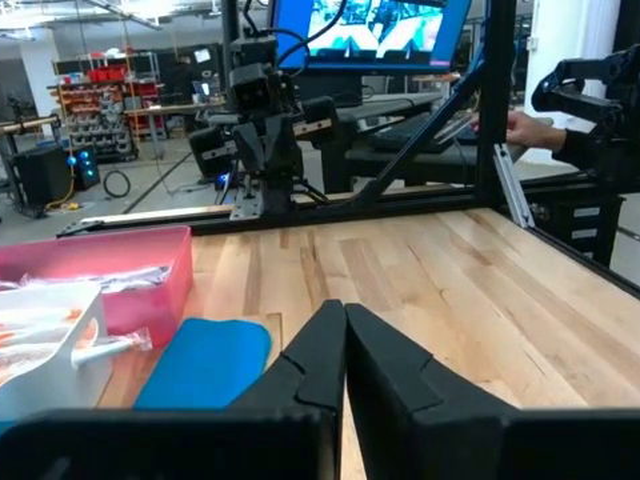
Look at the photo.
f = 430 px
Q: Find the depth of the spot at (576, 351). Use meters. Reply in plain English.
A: Around 0.374 meters.
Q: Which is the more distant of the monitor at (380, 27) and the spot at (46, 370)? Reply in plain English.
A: The monitor at (380, 27), by depth.
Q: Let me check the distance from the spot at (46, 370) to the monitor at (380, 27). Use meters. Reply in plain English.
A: The distance is about 1.119 meters.
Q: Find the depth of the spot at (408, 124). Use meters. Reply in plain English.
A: Close to 1.062 meters.
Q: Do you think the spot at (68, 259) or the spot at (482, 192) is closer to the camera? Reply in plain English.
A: The spot at (68, 259) sits closer.
